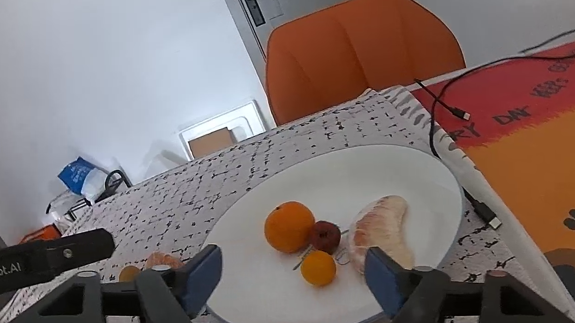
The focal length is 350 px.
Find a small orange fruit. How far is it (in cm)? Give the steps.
Position in the image: (287, 226)
Endpoints: (280, 251), (296, 202)
Span in the image = sqrt((296 - 280)**2 + (251 - 202)**2) = 52 px
Actual span ~ 4.2 cm
Depth = focal length * actual span / span in the image = 350 * 4.2 / 52 = 28.3 cm
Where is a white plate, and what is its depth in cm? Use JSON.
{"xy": [259, 295], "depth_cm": 24.4}
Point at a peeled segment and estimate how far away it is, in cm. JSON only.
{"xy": [377, 226], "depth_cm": 24.1}
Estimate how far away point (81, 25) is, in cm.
156.5
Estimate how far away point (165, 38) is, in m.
1.639
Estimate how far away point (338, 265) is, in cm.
24.8
